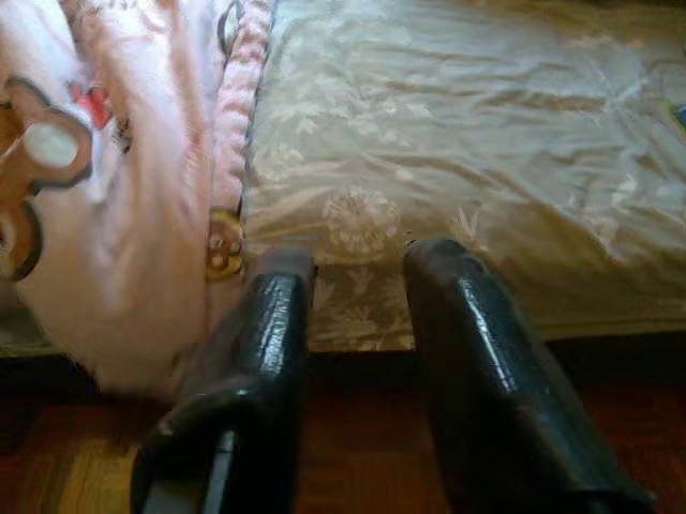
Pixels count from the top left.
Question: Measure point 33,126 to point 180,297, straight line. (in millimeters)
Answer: 220

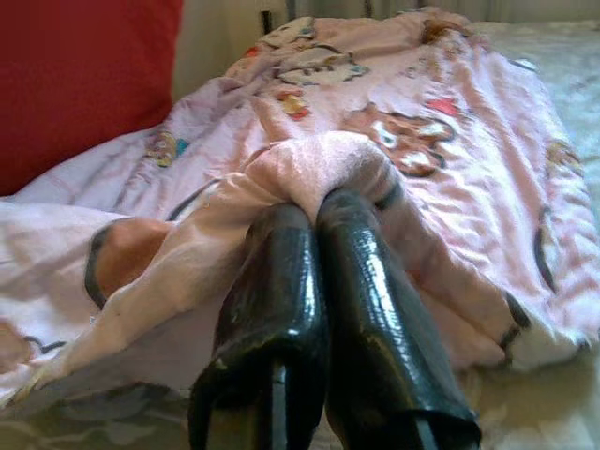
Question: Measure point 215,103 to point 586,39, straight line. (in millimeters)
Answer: 987

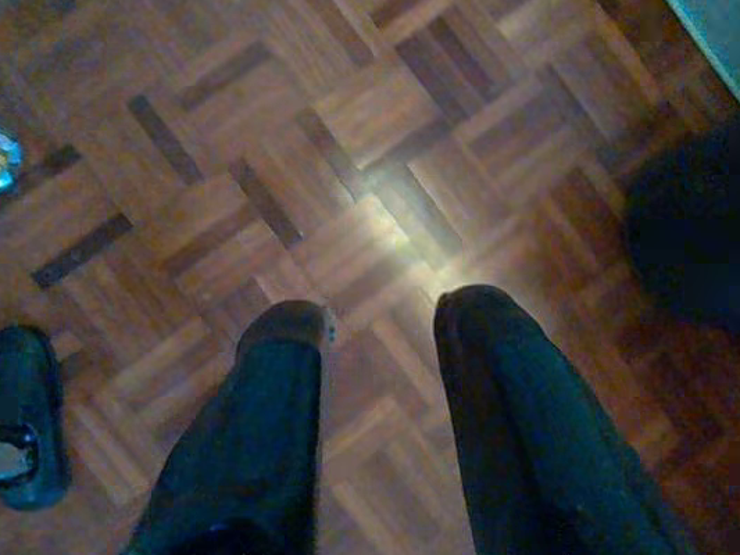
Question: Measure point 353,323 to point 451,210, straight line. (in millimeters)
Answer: 185

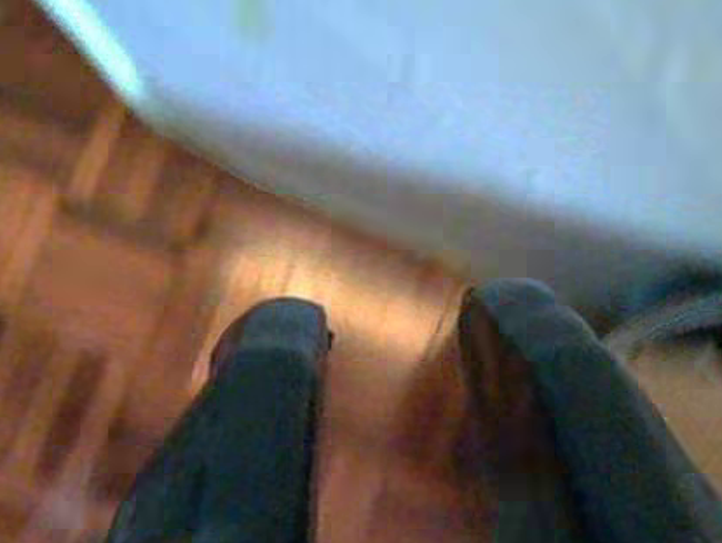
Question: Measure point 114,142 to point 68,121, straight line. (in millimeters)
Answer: 48

